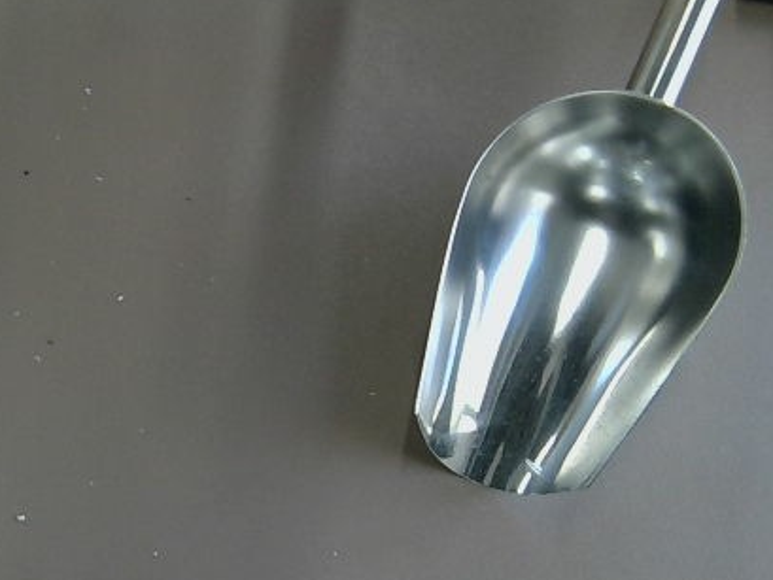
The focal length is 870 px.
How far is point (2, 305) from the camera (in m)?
0.359
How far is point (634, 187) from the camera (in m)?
0.318
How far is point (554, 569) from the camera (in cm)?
33.0
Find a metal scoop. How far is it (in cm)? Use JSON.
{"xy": [581, 297], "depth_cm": 32.0}
